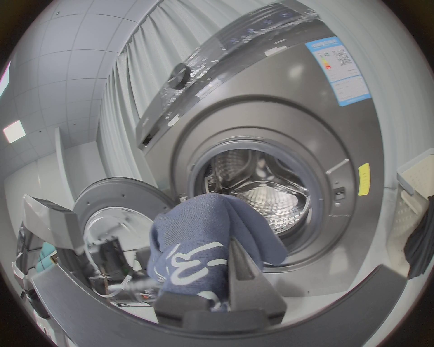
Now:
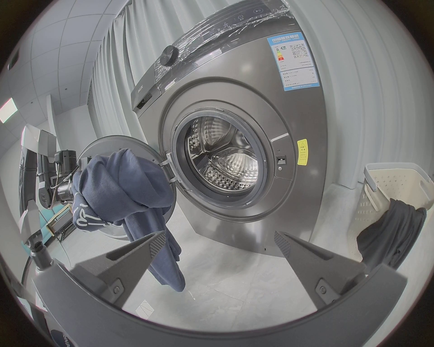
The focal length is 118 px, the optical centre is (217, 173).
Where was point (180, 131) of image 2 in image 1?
[199, 170]
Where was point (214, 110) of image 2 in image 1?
[247, 140]
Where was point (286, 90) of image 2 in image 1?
[342, 104]
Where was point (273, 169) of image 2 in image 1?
[329, 207]
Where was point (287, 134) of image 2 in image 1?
[347, 160]
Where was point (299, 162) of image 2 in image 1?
[360, 193]
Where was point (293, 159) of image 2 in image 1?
[353, 190]
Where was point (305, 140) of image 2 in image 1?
[367, 165]
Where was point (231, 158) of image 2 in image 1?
[253, 193]
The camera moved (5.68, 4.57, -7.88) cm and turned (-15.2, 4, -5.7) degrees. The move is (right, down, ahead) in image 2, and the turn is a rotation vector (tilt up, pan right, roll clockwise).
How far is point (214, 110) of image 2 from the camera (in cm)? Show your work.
In image 1: (247, 140)
Lens distortion: too large to triangulate
Depth by eye: about 26.2 cm
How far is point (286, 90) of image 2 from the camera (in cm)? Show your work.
In image 1: (342, 104)
Lens distortion: too large to triangulate
Depth by eye: about 16.8 cm
